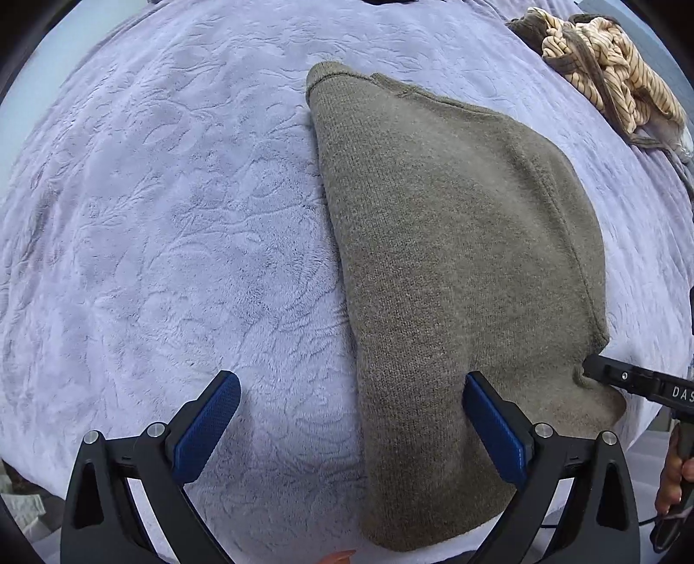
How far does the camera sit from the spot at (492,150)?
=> I'd say 13.4 centimeters.
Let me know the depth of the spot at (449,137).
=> About 12.7 centimeters.
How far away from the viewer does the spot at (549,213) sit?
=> Depth: 12.5 centimeters.
